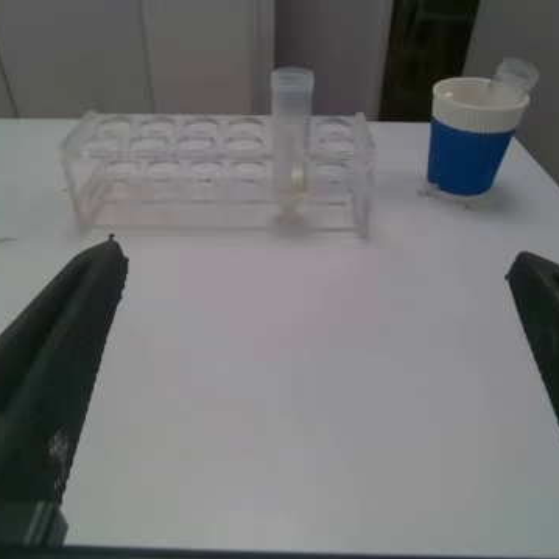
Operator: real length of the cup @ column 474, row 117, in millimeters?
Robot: ~106 millimetres
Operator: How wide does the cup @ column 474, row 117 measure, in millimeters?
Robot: ~62 millimetres
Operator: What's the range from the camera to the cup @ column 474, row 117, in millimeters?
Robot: ~402 millimetres
